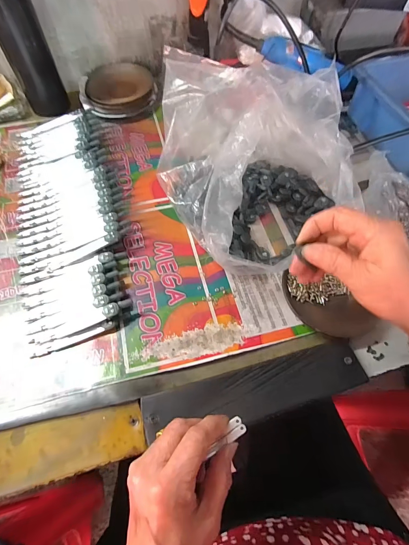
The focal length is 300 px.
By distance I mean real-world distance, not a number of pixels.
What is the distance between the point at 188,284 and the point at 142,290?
0.056m

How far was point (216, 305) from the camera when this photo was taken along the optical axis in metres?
0.348

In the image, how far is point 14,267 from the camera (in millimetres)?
369

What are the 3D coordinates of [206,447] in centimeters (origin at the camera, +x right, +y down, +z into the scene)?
(0.1, 12.7, 21.3)

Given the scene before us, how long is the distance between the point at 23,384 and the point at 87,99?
464 mm

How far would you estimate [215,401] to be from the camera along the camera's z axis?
0.289 meters

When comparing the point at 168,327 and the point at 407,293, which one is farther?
the point at 168,327

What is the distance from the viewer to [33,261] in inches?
14.39

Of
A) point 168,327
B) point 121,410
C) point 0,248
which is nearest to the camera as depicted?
point 121,410

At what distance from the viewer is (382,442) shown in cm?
82.6

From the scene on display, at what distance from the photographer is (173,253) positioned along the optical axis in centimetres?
38.4

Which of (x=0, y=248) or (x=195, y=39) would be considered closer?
(x=0, y=248)

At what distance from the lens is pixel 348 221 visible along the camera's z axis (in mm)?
244

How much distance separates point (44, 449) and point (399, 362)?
0.372m

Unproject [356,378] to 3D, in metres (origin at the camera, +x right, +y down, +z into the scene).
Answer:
(0.154, 0.107, 0.299)

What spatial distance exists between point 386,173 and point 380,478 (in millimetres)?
833

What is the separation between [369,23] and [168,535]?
0.810m

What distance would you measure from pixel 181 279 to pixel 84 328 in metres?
0.124

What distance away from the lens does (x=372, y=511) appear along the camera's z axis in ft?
1.214

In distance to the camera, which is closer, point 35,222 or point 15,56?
point 35,222

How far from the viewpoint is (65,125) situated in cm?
46.5

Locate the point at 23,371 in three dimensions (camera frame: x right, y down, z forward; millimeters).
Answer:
(-189, 104, 305)

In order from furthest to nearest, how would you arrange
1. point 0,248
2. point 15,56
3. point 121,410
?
1. point 15,56
2. point 0,248
3. point 121,410
